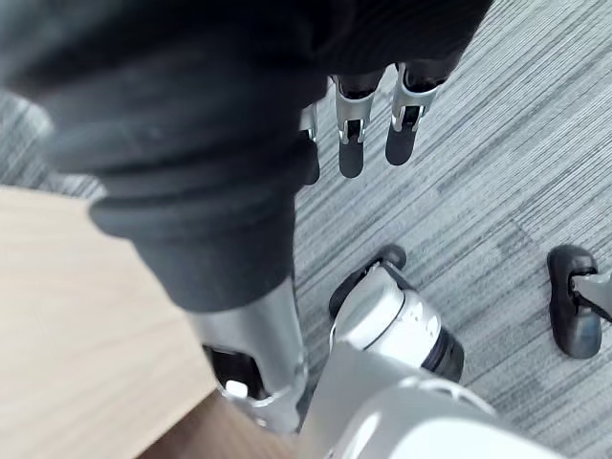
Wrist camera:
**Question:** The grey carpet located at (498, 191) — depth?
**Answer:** 0.533 m.

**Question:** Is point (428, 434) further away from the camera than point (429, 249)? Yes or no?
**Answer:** No.

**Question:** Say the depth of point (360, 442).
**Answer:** 0.115 m.

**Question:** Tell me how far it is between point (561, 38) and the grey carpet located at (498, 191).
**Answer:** 0.295 m.

